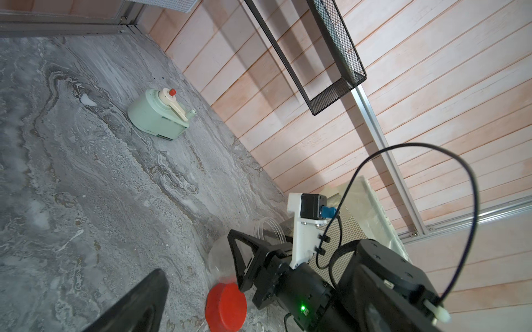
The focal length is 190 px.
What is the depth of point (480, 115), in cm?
55.8
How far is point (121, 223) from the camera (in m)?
0.25
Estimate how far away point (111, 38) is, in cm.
38.7
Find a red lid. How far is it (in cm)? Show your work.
Position in the image: (226, 306)
Endpoints: (205, 307), (247, 307)
Span in pixels = 247 - 205 = 42 px
Actual span: about 6.9 cm
Depth = focal length * actual span / span in pixels = 190 * 6.9 / 42 = 31.2 cm
